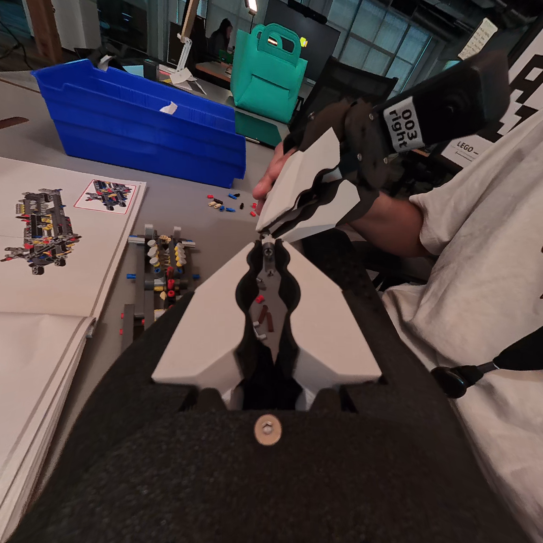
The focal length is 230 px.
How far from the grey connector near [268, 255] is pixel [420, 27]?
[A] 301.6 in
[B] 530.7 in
A
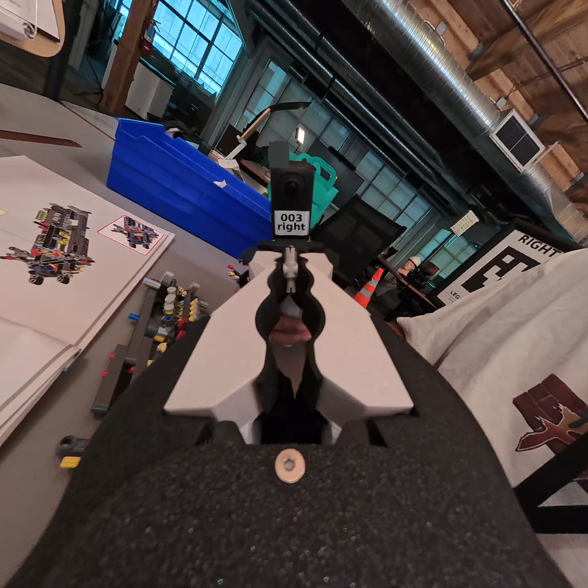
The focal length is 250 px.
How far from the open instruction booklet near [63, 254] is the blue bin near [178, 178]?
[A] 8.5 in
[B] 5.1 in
A
